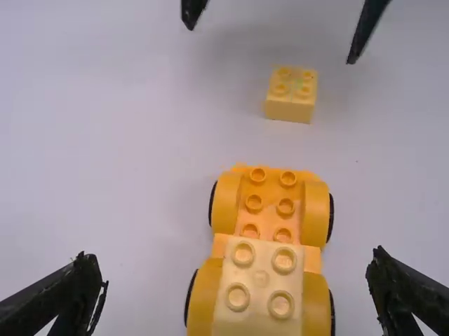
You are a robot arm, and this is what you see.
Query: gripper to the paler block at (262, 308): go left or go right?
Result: right
